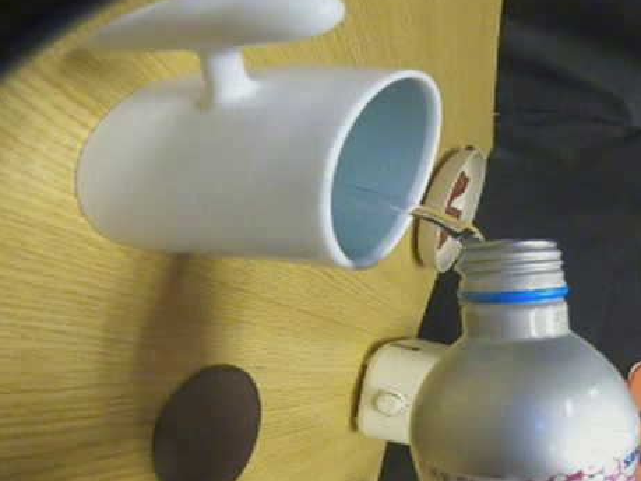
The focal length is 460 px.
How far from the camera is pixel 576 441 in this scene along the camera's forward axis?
0.250 feet

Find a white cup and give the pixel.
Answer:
(247, 171)

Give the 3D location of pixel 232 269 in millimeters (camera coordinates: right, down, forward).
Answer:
(-39, 12, 200)

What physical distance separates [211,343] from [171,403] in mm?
35

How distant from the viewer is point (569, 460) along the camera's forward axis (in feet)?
0.246

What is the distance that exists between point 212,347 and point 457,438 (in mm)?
132

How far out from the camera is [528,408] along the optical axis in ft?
0.271

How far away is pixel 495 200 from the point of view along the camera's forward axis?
819 mm

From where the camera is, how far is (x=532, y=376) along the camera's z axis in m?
0.087

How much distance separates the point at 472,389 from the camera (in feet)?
0.304

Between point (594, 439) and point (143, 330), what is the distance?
0.480 ft

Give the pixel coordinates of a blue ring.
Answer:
(513, 295)

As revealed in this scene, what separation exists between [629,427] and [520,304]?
1.76 inches

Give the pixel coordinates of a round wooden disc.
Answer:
(454, 207)

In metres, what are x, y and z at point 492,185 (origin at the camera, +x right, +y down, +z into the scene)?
(0.316, -0.129, 0.834)

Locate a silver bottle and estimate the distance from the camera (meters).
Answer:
(527,421), 0.081 meters

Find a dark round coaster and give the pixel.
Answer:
(207,432)

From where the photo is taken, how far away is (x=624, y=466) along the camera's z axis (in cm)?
7.7

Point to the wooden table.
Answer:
(25,339)

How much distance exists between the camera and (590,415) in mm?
79
